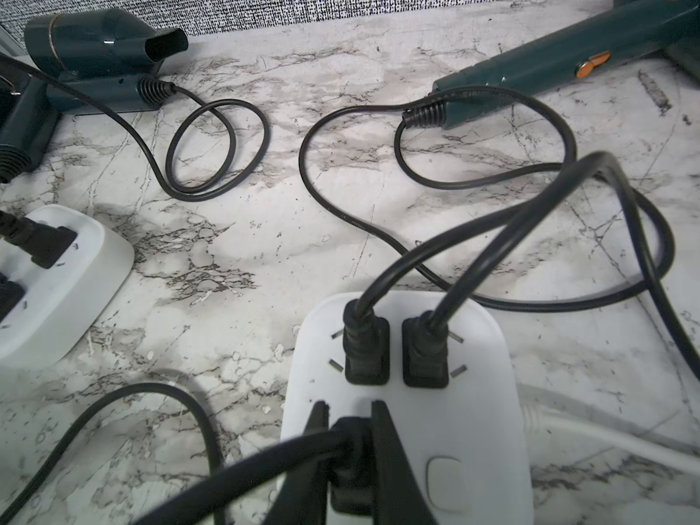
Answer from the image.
Input: Depth of the spot at x=542, y=154 from the viewer in millimetres? Answer in JSON.
Output: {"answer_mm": 203}
Input: Can you tell me which is farther away, the spot at x=103, y=337 or the black plug at x=346, y=459? Answer in JSON.
Output: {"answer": "spot at x=103, y=337"}
Input: is the spot at x=648, y=35 closer than 400 millimetres to the camera
Answer in JSON.
Output: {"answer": true}
Input: how far away is the spot at x=691, y=58 from the camera in this shot
Report lengths in millimetres. Answer in JSON.
Output: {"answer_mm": 197}
Input: The spot at x=5, y=28: more than 300 millimetres from the lens or not? Answer in JSON.
Output: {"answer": true}
Input: how far between the black plug at x=346, y=459 and the spot at x=542, y=154
Report lengths in millimetres. Answer in JSON.
Output: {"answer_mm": 220}
Input: Is it the case that the spot at x=599, y=342 is closer to the camera than the spot at x=461, y=125? Answer in JSON.
Output: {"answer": true}
